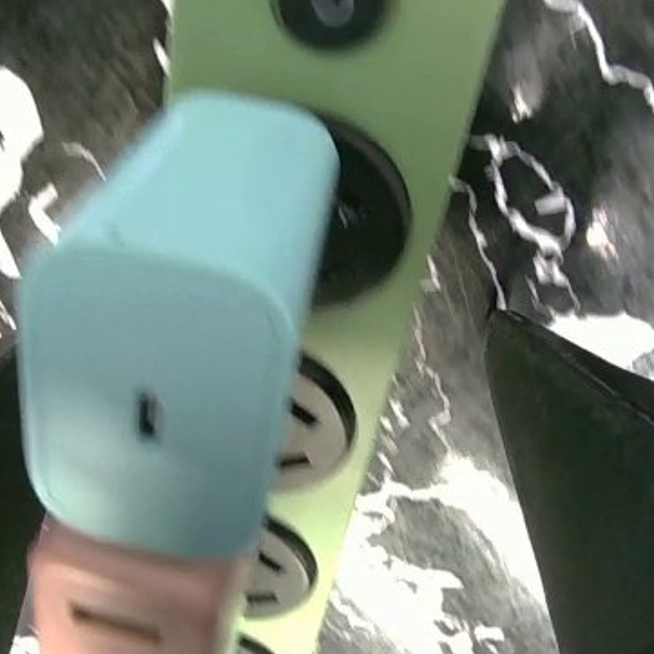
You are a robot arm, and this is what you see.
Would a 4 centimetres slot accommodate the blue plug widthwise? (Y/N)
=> Y
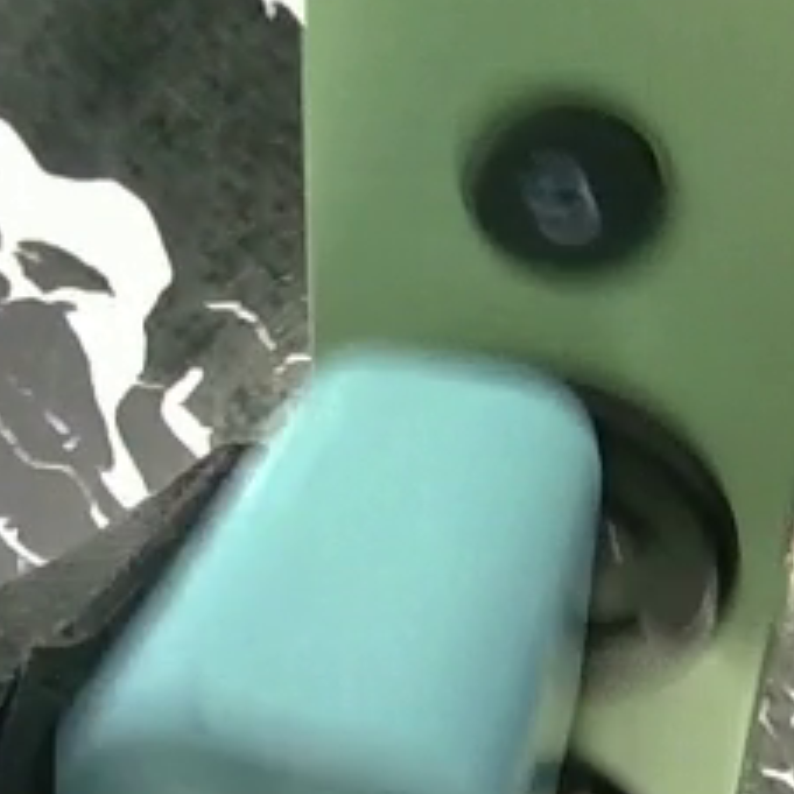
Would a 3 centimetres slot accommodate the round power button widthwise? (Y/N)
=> Y
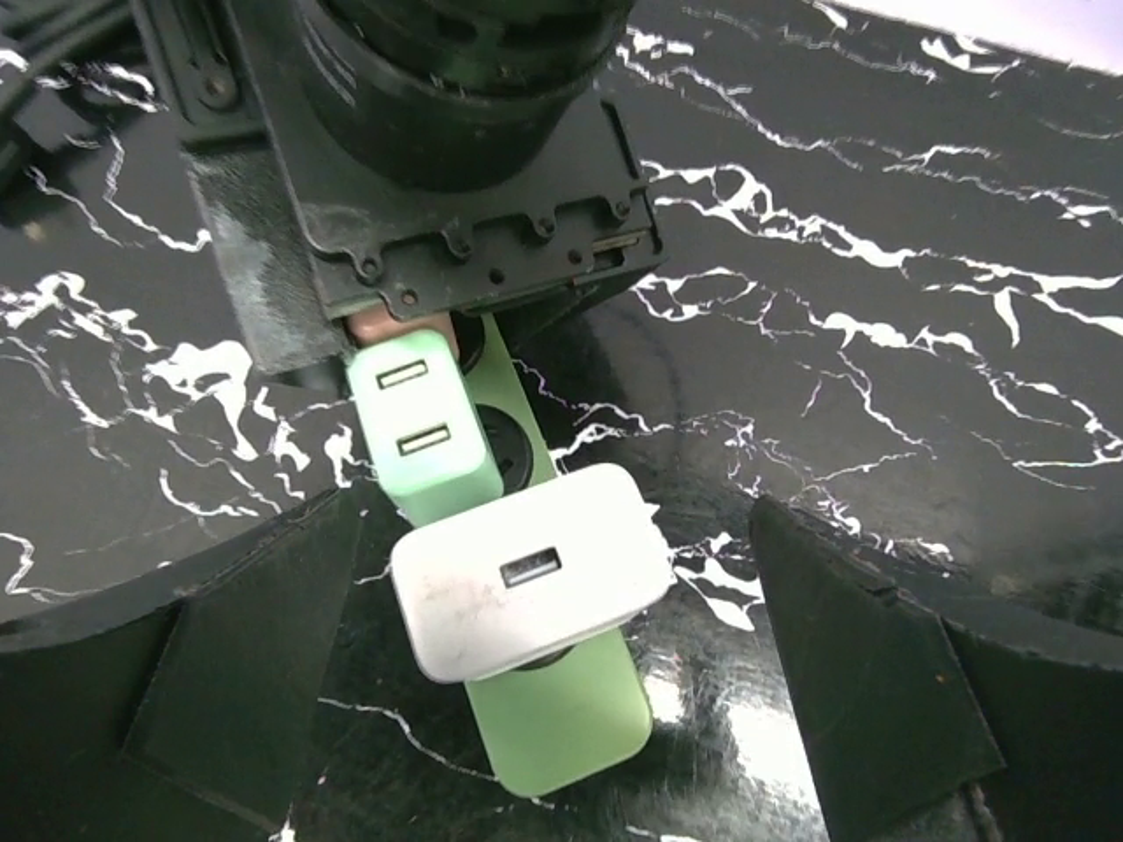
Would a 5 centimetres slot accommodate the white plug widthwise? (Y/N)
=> Y
